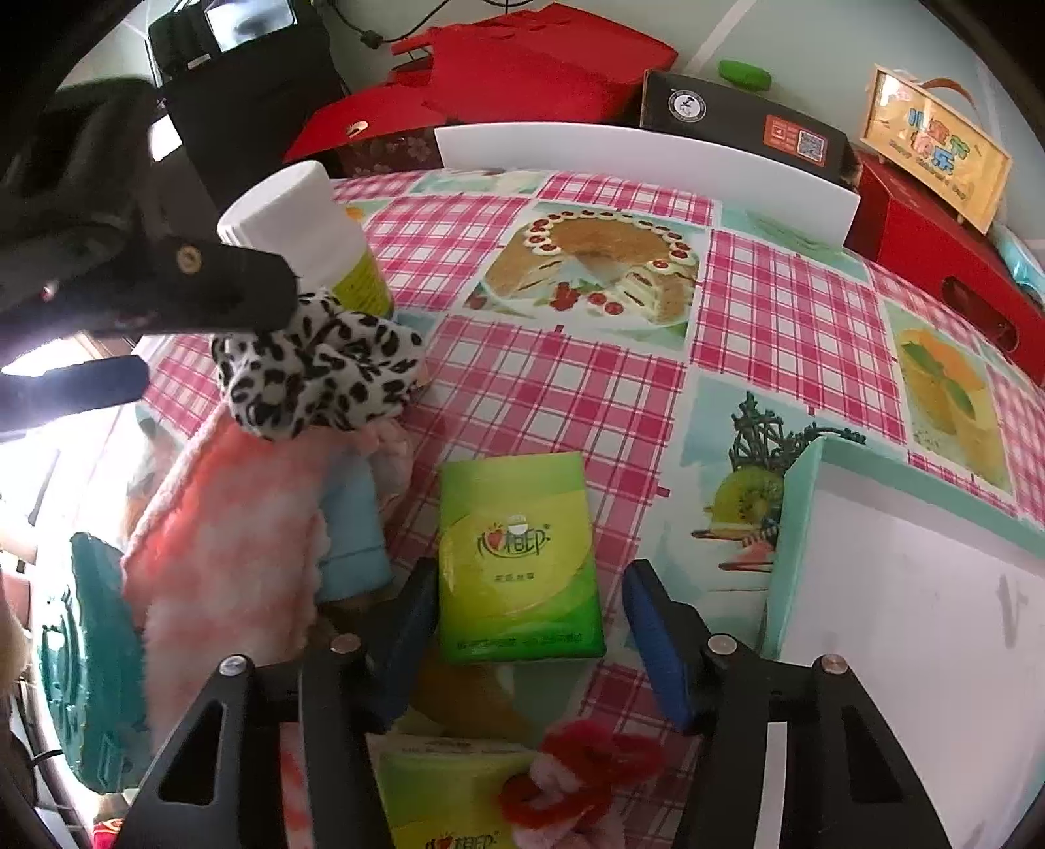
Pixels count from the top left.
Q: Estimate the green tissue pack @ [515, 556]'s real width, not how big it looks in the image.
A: About 2 in
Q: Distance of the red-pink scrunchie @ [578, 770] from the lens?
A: About 3 in
